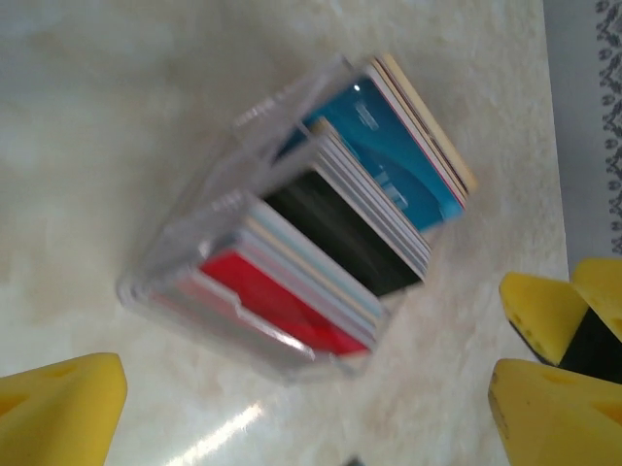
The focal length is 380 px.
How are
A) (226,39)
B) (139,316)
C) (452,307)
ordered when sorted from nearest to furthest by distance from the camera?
(139,316), (226,39), (452,307)

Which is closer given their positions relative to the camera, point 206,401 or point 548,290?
point 206,401

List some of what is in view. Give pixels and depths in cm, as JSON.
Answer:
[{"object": "credit cards", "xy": [340, 233], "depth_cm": 15.5}]

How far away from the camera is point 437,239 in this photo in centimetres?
31.3

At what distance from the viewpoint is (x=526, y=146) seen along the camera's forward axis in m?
0.439

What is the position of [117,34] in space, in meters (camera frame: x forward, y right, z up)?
(0.155, -0.077, 0.083)

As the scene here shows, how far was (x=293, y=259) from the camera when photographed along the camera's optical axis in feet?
0.465

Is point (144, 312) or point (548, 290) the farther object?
point (548, 290)

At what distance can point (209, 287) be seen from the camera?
0.136m

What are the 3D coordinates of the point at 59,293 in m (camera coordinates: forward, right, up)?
(0.142, -0.092, -0.022)

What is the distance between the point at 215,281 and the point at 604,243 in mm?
635

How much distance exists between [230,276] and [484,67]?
0.357 metres

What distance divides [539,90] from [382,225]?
43.9cm

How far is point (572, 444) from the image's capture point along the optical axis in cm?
6.7

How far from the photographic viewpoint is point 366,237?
0.157m

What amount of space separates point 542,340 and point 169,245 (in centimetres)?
23.8

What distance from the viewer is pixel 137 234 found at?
0.160m

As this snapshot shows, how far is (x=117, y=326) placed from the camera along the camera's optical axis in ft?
0.509
